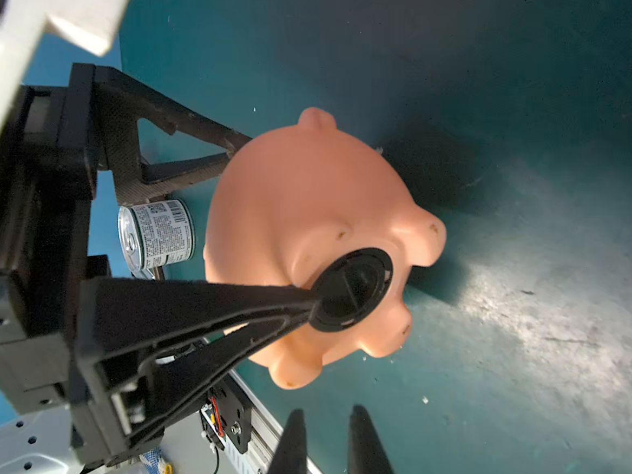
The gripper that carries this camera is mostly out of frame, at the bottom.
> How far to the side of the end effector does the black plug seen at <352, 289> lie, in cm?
Right 1.4 cm
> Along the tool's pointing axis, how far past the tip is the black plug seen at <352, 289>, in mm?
65 mm
